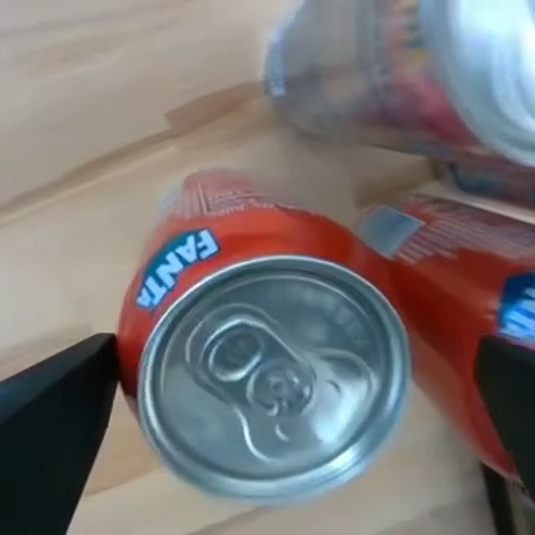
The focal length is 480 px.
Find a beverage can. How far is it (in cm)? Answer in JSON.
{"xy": [266, 344], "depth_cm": 9.0}
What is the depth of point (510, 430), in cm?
9.5
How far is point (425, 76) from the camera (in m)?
0.076
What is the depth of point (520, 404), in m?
0.092
